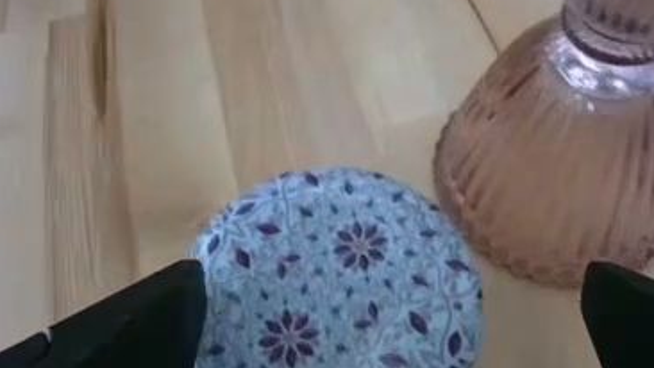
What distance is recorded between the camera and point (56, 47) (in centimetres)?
22.1

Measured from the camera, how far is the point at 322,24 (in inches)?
8.39

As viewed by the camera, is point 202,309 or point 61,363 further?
point 202,309

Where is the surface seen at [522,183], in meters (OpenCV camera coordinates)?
(0.049, 0.000, 0.143)

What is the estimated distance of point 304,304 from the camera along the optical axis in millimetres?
111

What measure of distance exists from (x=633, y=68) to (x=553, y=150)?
26 mm

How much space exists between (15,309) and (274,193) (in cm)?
9.1

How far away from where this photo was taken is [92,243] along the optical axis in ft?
0.57

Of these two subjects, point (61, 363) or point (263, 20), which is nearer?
point (61, 363)

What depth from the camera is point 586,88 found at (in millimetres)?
124

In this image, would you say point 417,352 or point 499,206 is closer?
point 417,352

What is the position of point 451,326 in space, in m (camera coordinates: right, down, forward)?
(0.024, 0.027, 0.109)

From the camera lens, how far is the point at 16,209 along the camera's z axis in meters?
0.18

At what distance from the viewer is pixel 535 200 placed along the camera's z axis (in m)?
0.14

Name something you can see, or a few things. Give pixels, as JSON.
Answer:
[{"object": "pink ribbed glass holder", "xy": [599, 108]}]

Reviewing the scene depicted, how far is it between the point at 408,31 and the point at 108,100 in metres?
0.11

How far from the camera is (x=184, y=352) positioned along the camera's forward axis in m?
0.10
